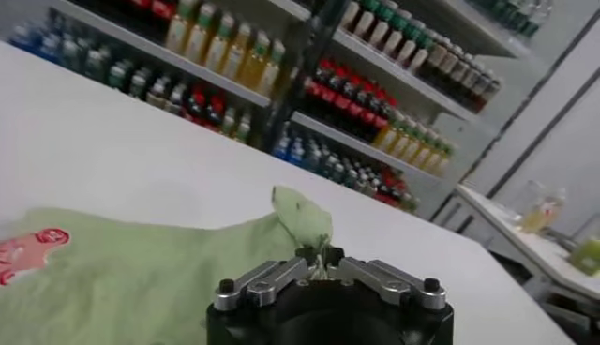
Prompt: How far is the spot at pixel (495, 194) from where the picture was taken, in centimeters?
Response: That's 262.5 cm.

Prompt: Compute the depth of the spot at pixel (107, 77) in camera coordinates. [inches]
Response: Roughly 45.4 in from the viewpoint.

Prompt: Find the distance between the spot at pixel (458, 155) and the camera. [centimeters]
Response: Around 158.5 cm.

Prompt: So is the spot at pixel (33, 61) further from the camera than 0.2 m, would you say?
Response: Yes.

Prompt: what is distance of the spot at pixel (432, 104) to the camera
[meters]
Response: Close to 1.782 m.

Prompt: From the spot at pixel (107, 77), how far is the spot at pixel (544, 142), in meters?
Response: Looks like 2.938 m.

